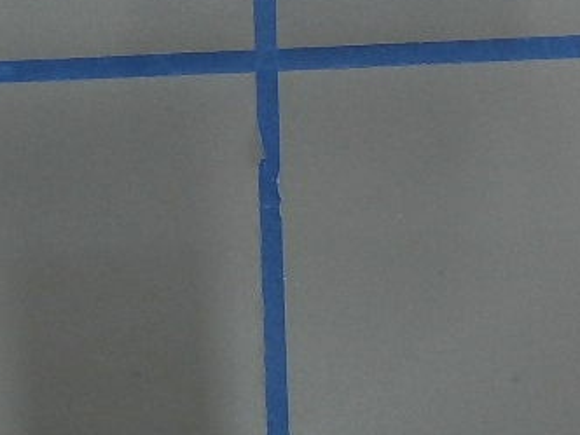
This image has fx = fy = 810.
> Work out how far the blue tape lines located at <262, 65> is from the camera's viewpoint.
35.5 centimeters
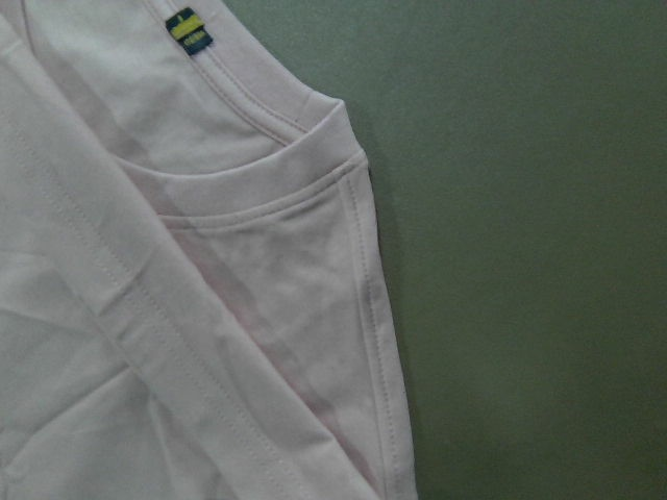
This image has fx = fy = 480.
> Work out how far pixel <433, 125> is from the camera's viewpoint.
17.7 centimeters
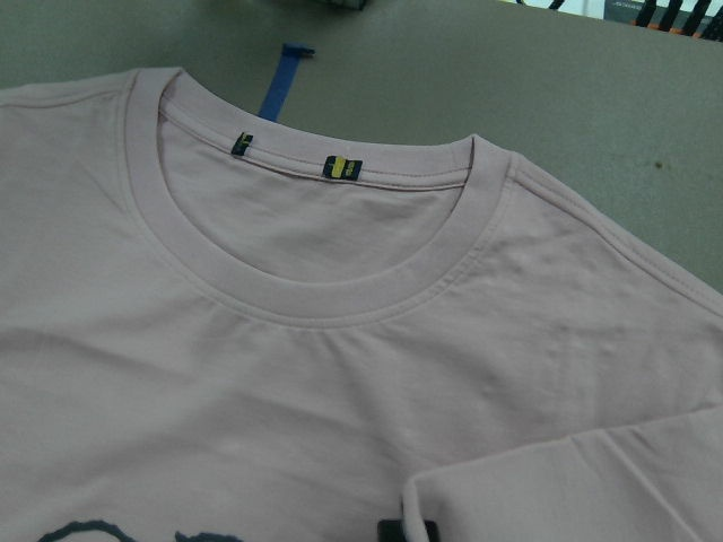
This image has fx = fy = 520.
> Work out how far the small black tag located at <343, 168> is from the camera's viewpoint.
25.0 centimeters
